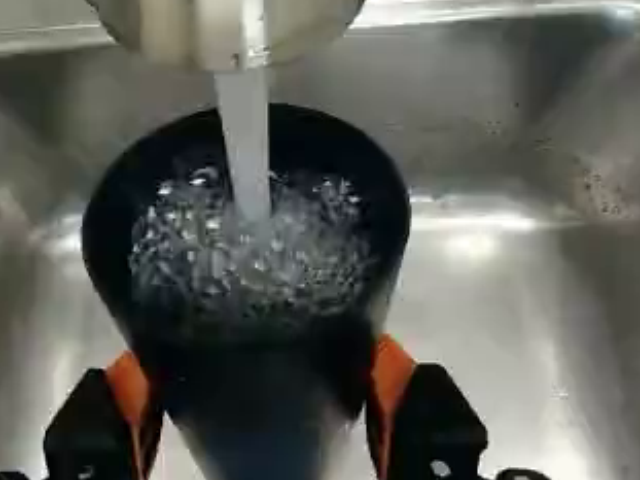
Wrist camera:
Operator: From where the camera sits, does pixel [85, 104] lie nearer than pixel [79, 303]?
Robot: yes
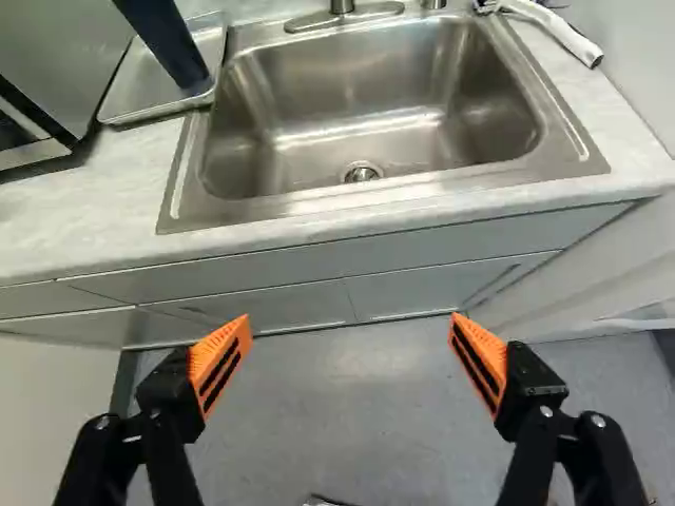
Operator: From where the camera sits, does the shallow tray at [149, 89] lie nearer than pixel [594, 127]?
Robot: no
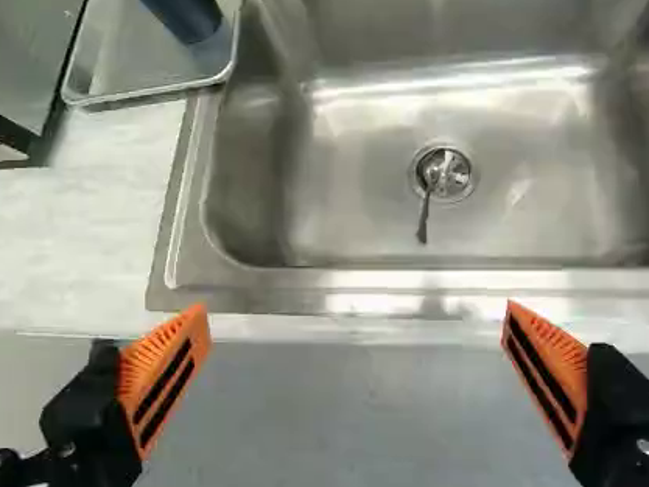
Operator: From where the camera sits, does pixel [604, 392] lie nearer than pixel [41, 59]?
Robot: yes
